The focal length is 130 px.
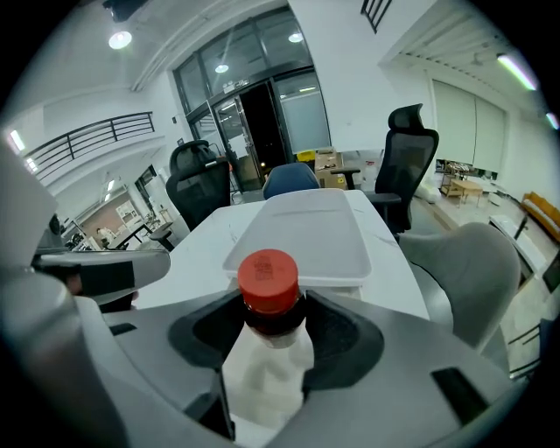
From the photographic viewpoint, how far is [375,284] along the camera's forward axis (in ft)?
0.558

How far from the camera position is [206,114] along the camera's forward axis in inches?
101.89

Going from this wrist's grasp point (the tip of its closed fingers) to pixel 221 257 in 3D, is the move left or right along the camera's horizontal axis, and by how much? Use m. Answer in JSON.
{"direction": "left", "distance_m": 0.145}

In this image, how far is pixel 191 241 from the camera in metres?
0.449

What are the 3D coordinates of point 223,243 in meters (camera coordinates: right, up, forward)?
(-0.170, -0.057, 0.389)

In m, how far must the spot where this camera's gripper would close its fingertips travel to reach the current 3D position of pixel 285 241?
0.098

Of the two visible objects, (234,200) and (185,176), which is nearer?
(185,176)

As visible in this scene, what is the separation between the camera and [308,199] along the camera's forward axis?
0.293 meters

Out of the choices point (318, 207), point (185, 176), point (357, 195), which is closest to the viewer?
point (318, 207)

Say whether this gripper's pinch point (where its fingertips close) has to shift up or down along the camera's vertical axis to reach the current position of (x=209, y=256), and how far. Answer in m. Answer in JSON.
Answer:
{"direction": "down", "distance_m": 0.038}

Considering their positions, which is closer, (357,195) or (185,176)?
(357,195)

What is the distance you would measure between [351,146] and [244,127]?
2395mm

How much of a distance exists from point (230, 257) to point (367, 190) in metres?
2.581

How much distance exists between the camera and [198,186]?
633 mm

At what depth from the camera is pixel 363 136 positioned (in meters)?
2.000

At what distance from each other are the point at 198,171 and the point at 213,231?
355 millimetres

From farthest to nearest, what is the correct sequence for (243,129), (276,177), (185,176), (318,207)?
1. (243,129)
2. (276,177)
3. (185,176)
4. (318,207)

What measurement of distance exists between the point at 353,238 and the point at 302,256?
0.075 meters

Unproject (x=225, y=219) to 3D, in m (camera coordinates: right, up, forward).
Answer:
(-0.227, 0.026, 0.541)

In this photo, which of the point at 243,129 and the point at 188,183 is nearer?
the point at 188,183

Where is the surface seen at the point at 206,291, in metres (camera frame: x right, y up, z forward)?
(-0.156, -0.143, 0.247)

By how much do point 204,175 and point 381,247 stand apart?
0.822m

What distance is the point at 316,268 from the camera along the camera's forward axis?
0.479ft

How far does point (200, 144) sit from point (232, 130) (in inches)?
116.82

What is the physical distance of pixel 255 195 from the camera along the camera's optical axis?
323.9 cm

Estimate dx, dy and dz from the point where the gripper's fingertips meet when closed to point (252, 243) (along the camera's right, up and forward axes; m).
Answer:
(-0.035, 0.023, 0.104)

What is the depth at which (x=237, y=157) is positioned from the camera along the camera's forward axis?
123.97 inches
